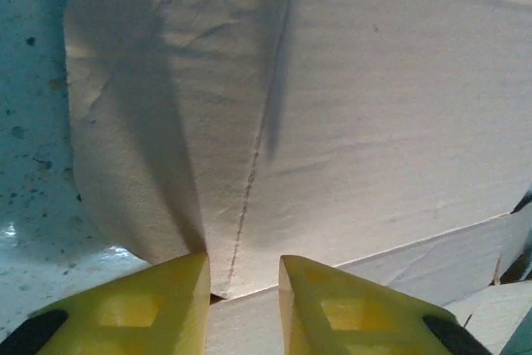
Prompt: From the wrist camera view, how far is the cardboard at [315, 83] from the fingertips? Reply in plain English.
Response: Straight-line range from the fingertips to the cardboard at [315, 83]: 0.049 m.

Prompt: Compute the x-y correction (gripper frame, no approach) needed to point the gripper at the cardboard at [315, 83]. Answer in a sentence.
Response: The in-plane displacement from the gripper axis to the cardboard at [315, 83] amounts to 0.016 m right and 0.044 m up.

